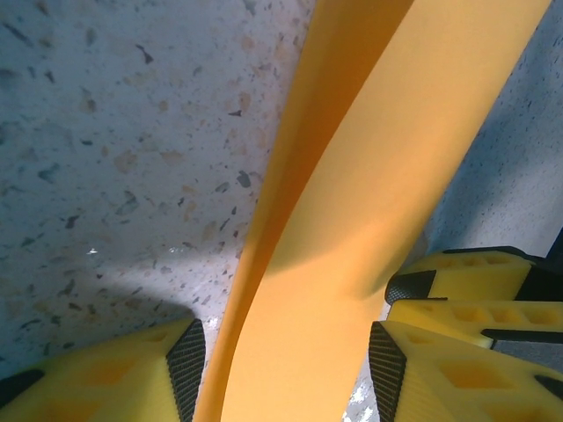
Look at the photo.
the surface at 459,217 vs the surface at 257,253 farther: surface at 459,217
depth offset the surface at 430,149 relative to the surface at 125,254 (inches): 2.4
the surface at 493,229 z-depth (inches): 10.0
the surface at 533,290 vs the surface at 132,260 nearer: surface at 132,260
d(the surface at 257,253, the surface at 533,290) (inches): 5.5
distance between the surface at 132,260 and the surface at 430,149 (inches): 4.5
